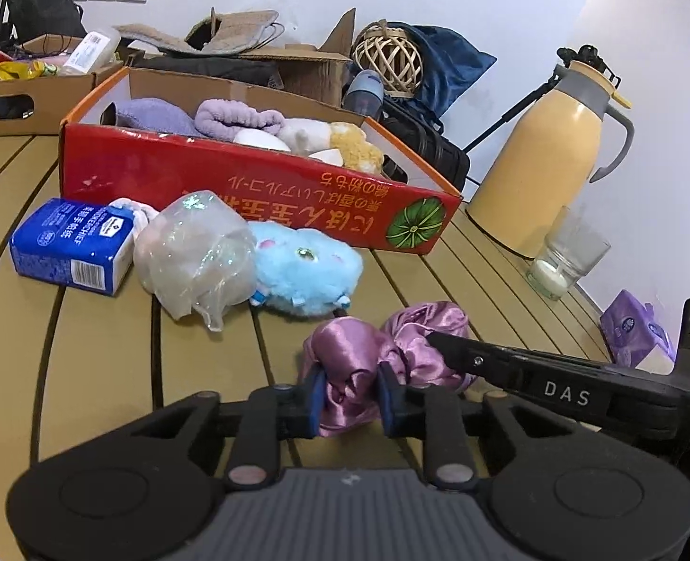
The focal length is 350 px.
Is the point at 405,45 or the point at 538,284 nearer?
the point at 538,284

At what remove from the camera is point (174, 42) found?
1.255 feet

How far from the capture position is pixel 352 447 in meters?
0.158

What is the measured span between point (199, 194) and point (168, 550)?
16.3 centimetres

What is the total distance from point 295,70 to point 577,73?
44.9 cm

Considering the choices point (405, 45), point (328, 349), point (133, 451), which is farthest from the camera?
point (405, 45)

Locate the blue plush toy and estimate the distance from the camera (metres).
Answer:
(307, 277), 0.198 metres

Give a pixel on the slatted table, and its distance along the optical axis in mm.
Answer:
[94, 372], 128 mm

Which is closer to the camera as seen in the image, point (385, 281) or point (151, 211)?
point (151, 211)

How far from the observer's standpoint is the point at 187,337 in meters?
0.169

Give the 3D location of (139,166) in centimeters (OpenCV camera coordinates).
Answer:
(-12.6, -7.0, 18.3)

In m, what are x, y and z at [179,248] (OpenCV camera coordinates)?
(-0.075, -0.014, 0.149)

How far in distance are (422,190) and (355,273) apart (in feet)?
0.359

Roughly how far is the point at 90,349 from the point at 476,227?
490mm

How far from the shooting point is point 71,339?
0.437 feet

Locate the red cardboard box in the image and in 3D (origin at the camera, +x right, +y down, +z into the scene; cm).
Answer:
[260,192], at (-5.8, -6.0, 23.1)

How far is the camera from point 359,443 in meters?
0.162

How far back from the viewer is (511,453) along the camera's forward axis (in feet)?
0.212

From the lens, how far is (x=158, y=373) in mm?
149

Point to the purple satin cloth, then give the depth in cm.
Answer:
(354, 362), 13.7 cm

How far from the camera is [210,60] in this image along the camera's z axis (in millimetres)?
371
